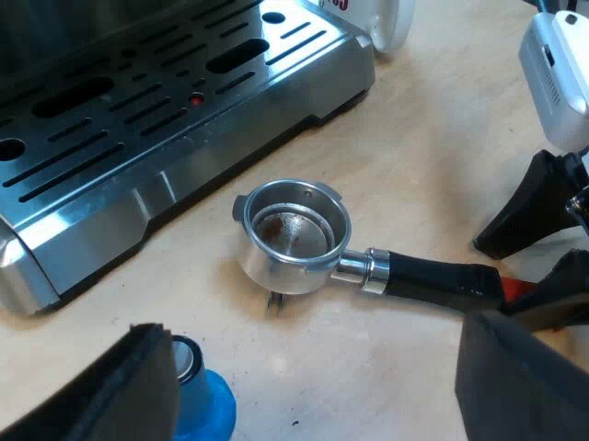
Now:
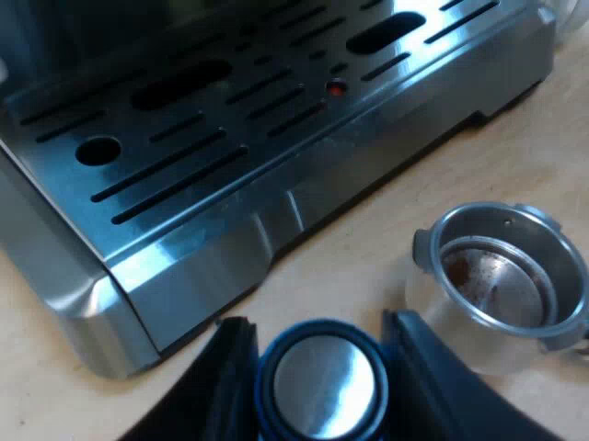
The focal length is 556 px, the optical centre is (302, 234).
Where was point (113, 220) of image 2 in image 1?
[20, 199]
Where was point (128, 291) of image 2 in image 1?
[32, 249]
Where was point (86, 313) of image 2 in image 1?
[2, 265]
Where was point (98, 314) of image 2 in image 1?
[10, 265]
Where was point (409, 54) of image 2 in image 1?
[253, 73]
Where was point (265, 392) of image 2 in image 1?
moved
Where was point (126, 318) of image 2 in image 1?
[31, 268]
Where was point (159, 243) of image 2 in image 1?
[55, 214]
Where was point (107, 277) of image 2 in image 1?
[16, 239]
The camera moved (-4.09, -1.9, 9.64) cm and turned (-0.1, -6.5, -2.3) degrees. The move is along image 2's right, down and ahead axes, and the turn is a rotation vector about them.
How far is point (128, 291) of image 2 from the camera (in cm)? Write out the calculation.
Match in image 1: (32, 249)
Lens distortion: small
With the camera's turn undone = (32, 249) rotated by (0.1, 6.5, 2.3) degrees = (106, 238)
Parallax in y = 238 - 291 = -53 px
Pixels from centre = 238 - 234 = 4 px
Depth = (focal length · move down - pixels from centre · move ahead) / parallax = (556 · (-1.9) - 4 · 9.64) / (-53) = (-1056.4 - 38.56) / (-53) = -1094.96 / (-53) = 20.7 cm
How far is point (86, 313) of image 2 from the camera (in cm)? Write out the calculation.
Match in image 1: (2, 265)
Lens distortion: small
With the camera's turn undone = (2, 265) rotated by (0.1, 6.5, 2.3) degrees = (78, 252)
Parallax in y = 252 - 313 = -61 px
Pixels from centre = 252 - 234 = 18 px
Depth = (focal length · move down - pixels from centre · move ahead) / parallax = (556 · (-1.9) - 18 · 9.64) / (-61) = (-1056.4 - 173.52) / (-61) = -1229.92 / (-61) = 20.2 cm
